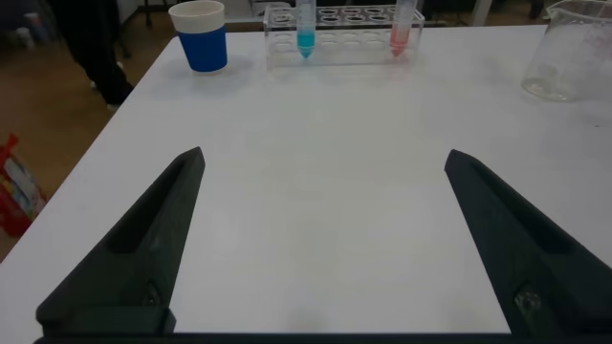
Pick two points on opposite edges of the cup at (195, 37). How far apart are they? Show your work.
Real size ≈ 6.4 cm
Endpoints: (179, 38), (224, 36)
Size in pixels = sqrt((224 - 179)^2 + (38 - 36)^2) = 45 px
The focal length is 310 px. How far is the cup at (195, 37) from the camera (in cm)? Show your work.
Distance from the camera = focal length * real size / size in pixels = 310 * 6.4 / 45 = 44.1 cm
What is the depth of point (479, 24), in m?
1.730
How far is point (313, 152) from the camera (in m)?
0.345
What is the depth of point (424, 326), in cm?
21.1
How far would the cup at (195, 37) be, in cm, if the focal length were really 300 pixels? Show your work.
Distance from the camera = focal length * real size / size in pixels = 300 * 6.4 / 45 = 42.7 cm
